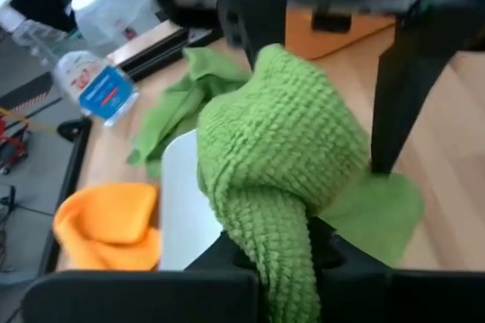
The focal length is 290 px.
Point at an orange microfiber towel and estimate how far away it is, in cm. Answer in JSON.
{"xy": [108, 237], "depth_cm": 41.4}
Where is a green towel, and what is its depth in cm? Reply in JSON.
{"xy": [283, 138], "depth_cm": 7.6}
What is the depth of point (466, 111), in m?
0.303
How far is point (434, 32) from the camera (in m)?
0.120
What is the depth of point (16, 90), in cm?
409.8
